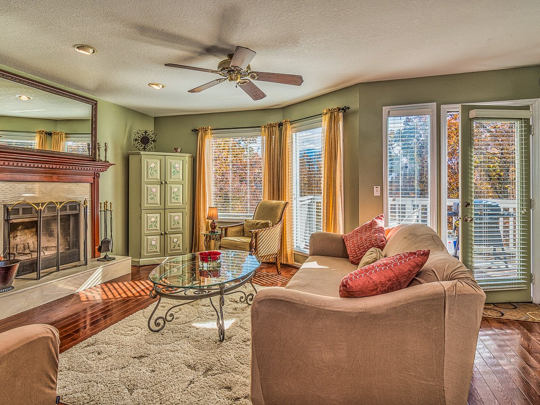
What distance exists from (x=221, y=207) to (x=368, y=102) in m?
2.88

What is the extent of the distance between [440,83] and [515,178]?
4.26 ft

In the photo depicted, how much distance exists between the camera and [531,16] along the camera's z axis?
246cm

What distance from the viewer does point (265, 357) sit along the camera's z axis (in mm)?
1406

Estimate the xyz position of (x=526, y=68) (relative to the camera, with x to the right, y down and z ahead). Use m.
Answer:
(2.76, -1.44, 3.49)

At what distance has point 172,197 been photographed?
16.4ft

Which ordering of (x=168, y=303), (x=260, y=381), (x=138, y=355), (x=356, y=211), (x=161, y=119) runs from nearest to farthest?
(x=260, y=381) < (x=138, y=355) < (x=168, y=303) < (x=356, y=211) < (x=161, y=119)

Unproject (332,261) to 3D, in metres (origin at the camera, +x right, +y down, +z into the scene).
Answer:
(0.59, 0.57, 2.99)

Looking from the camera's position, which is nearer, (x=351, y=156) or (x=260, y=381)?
(x=260, y=381)

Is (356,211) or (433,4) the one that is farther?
(356,211)

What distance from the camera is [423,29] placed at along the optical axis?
8.54 feet

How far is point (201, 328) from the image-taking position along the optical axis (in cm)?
255

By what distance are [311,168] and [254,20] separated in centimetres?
254

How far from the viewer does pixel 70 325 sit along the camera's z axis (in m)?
2.59

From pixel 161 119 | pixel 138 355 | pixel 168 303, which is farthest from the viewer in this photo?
pixel 161 119

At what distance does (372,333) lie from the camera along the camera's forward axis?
4.44 feet

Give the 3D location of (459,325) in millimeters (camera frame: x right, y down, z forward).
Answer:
(776, 508, 1317)

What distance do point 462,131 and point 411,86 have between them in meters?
0.81

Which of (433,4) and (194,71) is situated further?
(194,71)

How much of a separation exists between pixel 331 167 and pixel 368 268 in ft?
9.21

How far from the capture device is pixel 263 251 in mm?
4318

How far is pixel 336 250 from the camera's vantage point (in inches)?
128

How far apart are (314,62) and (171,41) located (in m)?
1.45
